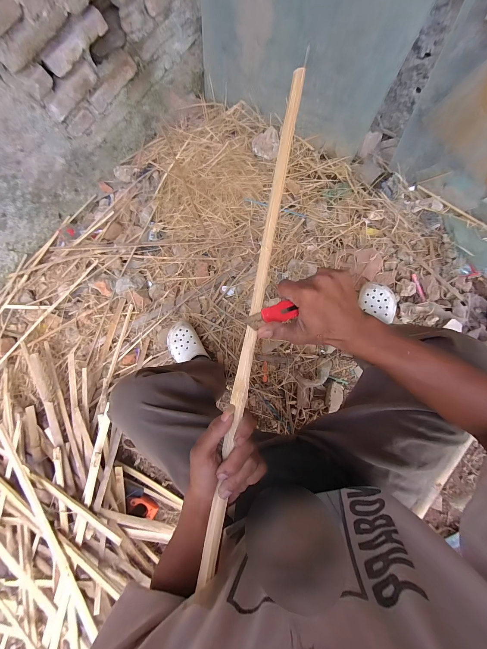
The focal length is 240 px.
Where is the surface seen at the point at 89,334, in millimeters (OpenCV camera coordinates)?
(-557, 35, 879)

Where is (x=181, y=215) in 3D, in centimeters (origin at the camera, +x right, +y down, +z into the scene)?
(-23.6, -41.6, 92.6)

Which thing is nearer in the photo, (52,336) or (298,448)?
(298,448)

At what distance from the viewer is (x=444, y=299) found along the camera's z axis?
0.784 meters

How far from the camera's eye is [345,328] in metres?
0.291

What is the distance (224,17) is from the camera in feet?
2.532

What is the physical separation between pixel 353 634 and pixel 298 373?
63.8 centimetres

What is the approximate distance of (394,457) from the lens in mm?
396

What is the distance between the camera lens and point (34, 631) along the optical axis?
699mm

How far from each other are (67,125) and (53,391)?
2.981ft

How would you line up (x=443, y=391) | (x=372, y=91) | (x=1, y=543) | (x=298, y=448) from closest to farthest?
(x=443, y=391) < (x=298, y=448) < (x=372, y=91) < (x=1, y=543)

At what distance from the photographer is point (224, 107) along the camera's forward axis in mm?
959

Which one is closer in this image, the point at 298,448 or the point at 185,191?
the point at 298,448

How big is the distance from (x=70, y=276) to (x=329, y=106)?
43.73 inches

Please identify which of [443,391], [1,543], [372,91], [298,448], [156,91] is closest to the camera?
[443,391]

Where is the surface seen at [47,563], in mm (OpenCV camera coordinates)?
(-618, 750, 762)

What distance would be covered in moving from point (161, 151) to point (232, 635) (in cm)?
130.1

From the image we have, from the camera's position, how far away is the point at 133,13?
0.778m

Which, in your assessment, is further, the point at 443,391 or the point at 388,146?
the point at 388,146

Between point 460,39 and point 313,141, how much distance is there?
40.1 centimetres

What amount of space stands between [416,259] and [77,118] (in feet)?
4.058

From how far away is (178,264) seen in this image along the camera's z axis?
2.991 feet

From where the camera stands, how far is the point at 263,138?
3.034 ft
